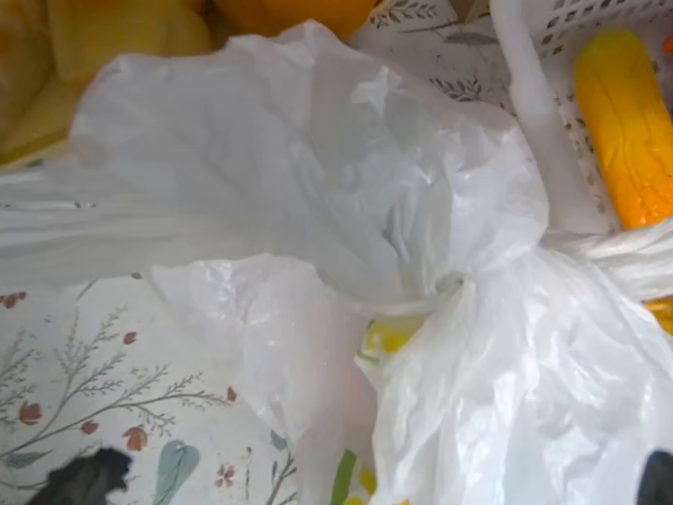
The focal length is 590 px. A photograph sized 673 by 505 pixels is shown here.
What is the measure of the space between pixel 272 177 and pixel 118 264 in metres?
0.057

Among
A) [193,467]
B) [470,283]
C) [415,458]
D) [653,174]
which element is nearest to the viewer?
[470,283]

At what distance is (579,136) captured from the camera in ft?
1.089

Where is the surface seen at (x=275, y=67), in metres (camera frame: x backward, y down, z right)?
(-0.166, -0.051, -0.018)

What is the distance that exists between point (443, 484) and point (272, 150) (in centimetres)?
9.4

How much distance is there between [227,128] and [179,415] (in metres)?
0.207

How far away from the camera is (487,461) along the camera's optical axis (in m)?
0.161

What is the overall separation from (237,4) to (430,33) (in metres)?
0.120

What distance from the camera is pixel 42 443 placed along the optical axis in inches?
12.89

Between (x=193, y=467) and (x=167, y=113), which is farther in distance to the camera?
(x=193, y=467)

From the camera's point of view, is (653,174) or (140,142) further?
(653,174)

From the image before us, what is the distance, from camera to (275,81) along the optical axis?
0.532 ft

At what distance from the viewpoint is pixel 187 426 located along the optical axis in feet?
1.076

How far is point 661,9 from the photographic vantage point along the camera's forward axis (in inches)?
12.43

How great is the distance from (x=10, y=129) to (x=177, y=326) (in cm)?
13.7

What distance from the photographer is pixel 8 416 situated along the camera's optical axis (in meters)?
0.328

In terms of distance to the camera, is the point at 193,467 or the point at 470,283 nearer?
the point at 470,283

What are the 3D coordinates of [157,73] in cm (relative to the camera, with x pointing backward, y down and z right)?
(-17.4, -5.1, -5.4)

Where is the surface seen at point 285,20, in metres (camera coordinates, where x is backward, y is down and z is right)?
(-0.296, -0.115, -0.027)

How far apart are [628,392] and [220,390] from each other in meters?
0.219

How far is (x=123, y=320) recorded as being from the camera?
0.332m

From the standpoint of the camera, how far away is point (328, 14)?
0.299m

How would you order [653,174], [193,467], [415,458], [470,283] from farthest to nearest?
[193,467]
[653,174]
[415,458]
[470,283]
